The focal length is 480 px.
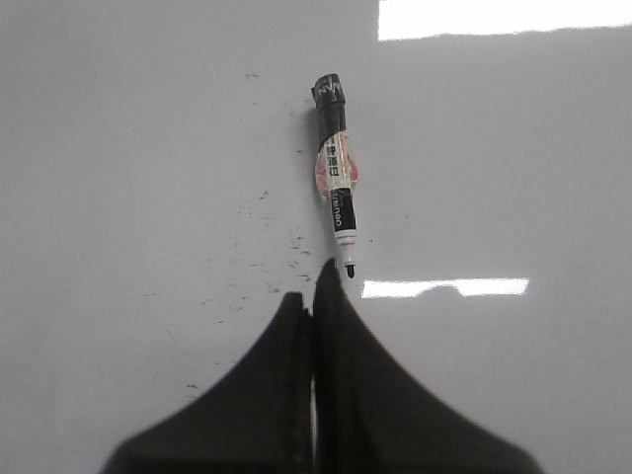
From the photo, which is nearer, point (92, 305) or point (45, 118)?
point (92, 305)

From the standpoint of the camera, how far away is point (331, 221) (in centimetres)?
33.6

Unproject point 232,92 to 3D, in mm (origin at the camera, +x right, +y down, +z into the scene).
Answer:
(-62, -91, 358)

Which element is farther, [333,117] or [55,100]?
[55,100]

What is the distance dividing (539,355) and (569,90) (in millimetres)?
188

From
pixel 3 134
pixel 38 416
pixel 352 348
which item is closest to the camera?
pixel 352 348

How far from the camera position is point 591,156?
13.42 inches

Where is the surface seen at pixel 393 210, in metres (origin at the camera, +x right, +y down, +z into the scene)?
(0.053, -0.003, 0.337)

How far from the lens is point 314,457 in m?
0.084

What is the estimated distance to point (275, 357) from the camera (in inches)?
3.50

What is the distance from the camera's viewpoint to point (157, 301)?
0.329 meters

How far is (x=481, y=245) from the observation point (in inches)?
13.04

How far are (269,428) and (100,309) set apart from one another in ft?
0.999

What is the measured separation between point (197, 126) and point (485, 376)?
0.261 m

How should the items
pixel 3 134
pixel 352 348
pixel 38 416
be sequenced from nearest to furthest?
pixel 352 348 < pixel 38 416 < pixel 3 134

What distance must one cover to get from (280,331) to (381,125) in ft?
0.878

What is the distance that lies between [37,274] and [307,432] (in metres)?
0.325

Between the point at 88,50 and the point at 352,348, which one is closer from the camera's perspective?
the point at 352,348

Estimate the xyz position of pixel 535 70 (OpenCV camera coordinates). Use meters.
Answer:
(0.159, -0.105, 0.355)

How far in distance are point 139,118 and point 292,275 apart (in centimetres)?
16.1

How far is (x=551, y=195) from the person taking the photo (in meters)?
0.337

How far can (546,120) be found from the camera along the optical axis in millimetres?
347

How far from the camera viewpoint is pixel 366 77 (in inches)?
14.07
